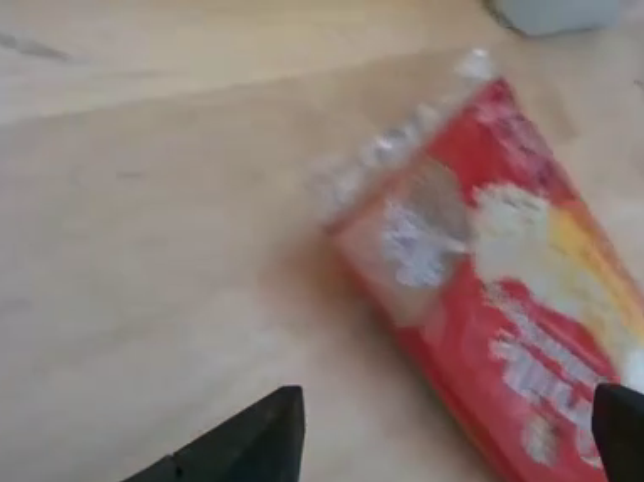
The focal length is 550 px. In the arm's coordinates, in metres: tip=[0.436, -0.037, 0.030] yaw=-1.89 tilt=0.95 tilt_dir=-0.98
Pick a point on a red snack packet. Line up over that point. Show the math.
Red snack packet: at (528, 319)
Going straight down, the gripper lands at: (356, 421)
Gap right in the picture ≈ 0.035 m
Gap up in the picture ≈ 0.026 m
Picture right, in the arm's axes = (cos(yaw), sin(yaw)) = (cos(-1.89), sin(-1.89)) = (-0.314, -0.949)
Picture up, in the arm's axes = (-sin(yaw), cos(yaw)) = (0.949, -0.314)
Move = gap right × picture right + gap up × picture up = 0.035 × (-0.314, -0.949) + 0.026 × (0.949, -0.314) = (0.014, -0.041) m
Goal = tip + move = (0.436, -0.037) + (0.014, -0.041) = (0.450, -0.078) m
Distance to move = √(0.014² + (-0.041)²) = 0.043 m
Already lined up (within 0.02 m)? 0.043 ≥ 0.02, so no
